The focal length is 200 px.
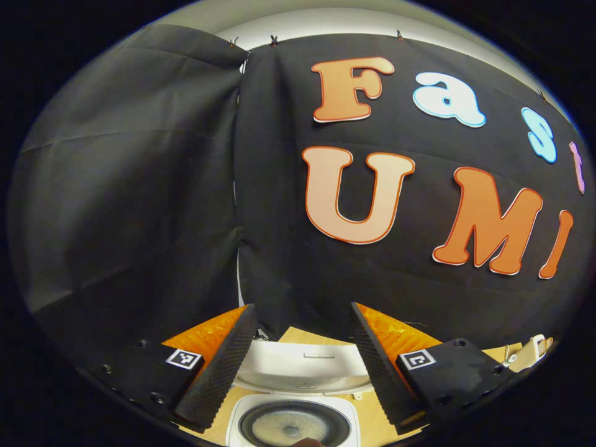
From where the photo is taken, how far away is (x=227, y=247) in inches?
31.08

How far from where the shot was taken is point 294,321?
815 mm

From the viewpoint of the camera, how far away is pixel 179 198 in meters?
0.543

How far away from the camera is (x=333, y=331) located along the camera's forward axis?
0.698 metres

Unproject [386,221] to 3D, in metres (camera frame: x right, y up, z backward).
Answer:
(0.253, 0.006, -0.530)

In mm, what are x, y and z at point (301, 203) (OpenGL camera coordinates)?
(12, 80, -687)

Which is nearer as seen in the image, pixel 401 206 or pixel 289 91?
pixel 401 206

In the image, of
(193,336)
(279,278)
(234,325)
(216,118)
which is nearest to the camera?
(193,336)

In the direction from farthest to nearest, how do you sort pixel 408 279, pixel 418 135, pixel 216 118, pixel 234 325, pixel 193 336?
pixel 216 118, pixel 408 279, pixel 418 135, pixel 234 325, pixel 193 336

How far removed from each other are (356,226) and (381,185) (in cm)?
15.9

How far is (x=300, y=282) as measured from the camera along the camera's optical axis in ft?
2.455

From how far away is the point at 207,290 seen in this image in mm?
707

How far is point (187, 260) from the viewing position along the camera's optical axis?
60.8 centimetres

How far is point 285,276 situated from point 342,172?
1.705 feet

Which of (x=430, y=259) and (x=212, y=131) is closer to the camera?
(x=430, y=259)

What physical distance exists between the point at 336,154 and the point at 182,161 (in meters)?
0.487

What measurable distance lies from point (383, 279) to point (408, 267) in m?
0.094

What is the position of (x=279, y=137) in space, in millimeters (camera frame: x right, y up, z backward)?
(-72, 364, -676)

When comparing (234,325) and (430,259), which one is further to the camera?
(430,259)

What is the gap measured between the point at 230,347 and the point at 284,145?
71.7cm

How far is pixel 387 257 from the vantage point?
543 millimetres

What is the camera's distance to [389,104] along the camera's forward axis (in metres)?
0.449

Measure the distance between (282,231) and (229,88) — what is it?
28.59 inches
